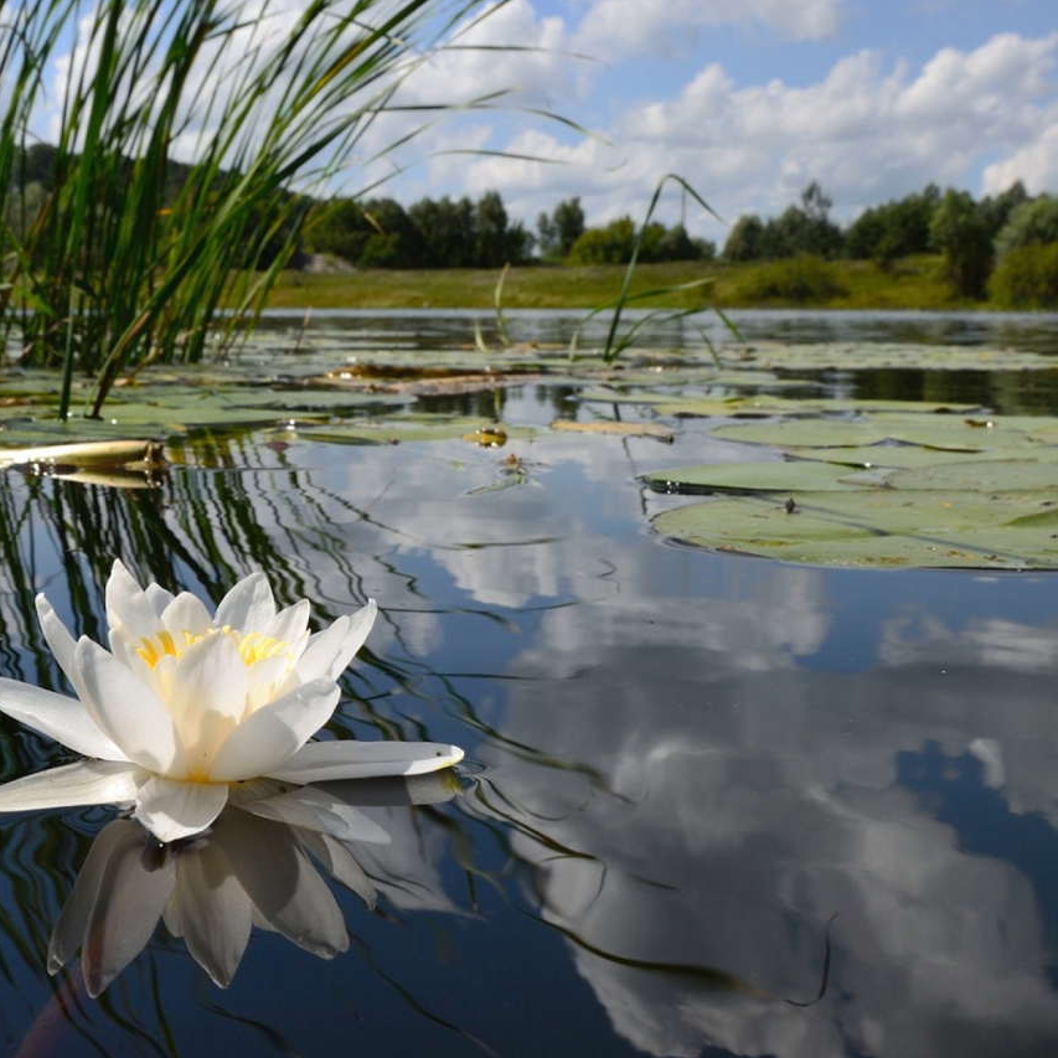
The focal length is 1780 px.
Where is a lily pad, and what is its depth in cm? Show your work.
Location: (880, 432)
Edge pixels: (711, 432), (1026, 435)
Apparent size = √((1026 − 711)² + (435 − 432)²) = 315 px
True size ≈ 18.9 cm
Distance = focal length × true size ÷ apparent size = 1780 × 18.9 ÷ 315 = 106.8 cm
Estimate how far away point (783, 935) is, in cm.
50.0
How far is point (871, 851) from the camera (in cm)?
52.4
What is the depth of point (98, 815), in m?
0.538
